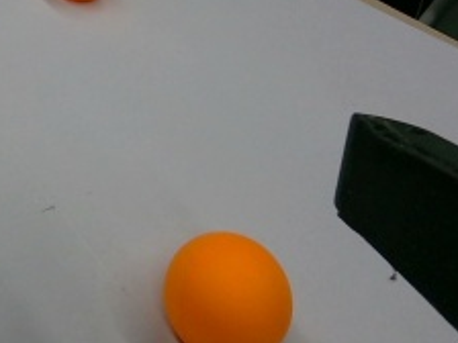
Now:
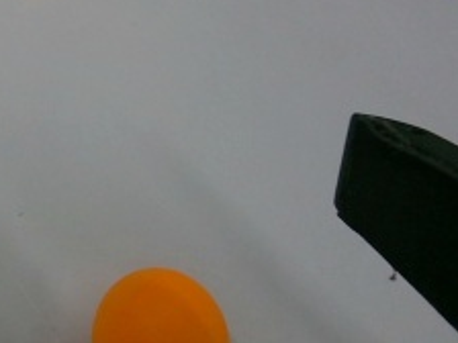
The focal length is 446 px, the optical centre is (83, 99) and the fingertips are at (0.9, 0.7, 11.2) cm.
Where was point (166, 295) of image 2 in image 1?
[236, 249]
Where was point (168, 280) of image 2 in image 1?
[236, 242]
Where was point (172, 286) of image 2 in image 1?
[241, 244]
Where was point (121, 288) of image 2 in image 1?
[192, 246]
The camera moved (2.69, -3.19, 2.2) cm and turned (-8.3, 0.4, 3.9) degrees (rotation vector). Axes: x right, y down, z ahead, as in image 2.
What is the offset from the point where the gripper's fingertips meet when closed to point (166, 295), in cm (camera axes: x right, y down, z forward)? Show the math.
Match in image 1: (236, 249)
Lens distortion: small
With the camera's turn undone = (236, 249) rotated by (8.3, -0.4, -3.9) degrees = (235, 170)
Parallax in y = 170 - 295 = -125 px
Pixels from centre = 170 - 99 = 71 px
Depth = (focal length · move down - pixels from centre · move ahead) / parallax = (446 · (-3.19) - 71 · 2.2) / (-125) = (-1422.74 - 156.2) / (-125) = -1578.94 / (-125) = 12.6 cm
Right of the camera = (x - centre x) · depth / focal length = (166 - 83) · 12.6 / 446 = 2.3 cm
Down from the camera = (y - centre y) · depth / focal length = (295 - 99) · 12.6 / 446 = 5.5 cm
From the fingertips = (right, down, depth) - fingertips = (2.3, 5.5, 12.6) - (0.9, 0.7, 11.2) = (1.4, 4.8, 1.4) cm
Between the fingers? no
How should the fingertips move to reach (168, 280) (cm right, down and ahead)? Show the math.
Match in image 1: (236, 242)
Lens distortion: small
With the camera's turn undone = (236, 242) rotated by (8.3, -0.4, -3.9) degrees = (234, 163)
Parallax in y = 163 - 280 = -117 px
Pixels from centre = 163 - 99 = 64 px
Depth = (focal length · move down - pixels from centre · move ahead) / parallax = (446 · (-3.19) - 64 · 2.2) / (-117) = (-1422.74 - 140.8) / (-117) = -1563.54 / (-117) = 13.4 cm
Right of the camera = (x - centre x) · depth / focal length = (168 - 83) · 13.4 / 446 = 2.6 cm
Down from the camera = (y - centre y) · depth / focal length = (280 - 99) · 13.4 / 446 = 5.4 cm
From the fingertips = (right, down, depth) - fingertips = (2.6, 5.4, 13.4) - (0.9, 0.7, 11.2) = (1.7, 4.7, 2.2) cm
Between the fingers? no
